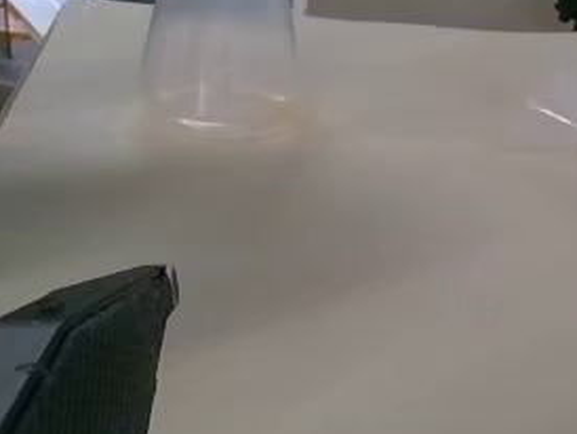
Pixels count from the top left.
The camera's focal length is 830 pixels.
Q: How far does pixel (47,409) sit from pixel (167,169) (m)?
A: Around 0.329 m, point to point.
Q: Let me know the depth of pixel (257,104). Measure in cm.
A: Pixel (257,104) sits about 42.2 cm away.
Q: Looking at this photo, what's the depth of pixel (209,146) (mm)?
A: The camera is 420 mm from pixel (209,146).
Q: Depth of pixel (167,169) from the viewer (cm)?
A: I'd say 39.5 cm.
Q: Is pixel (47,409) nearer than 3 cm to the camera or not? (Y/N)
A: N
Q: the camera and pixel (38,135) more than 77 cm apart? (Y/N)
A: N
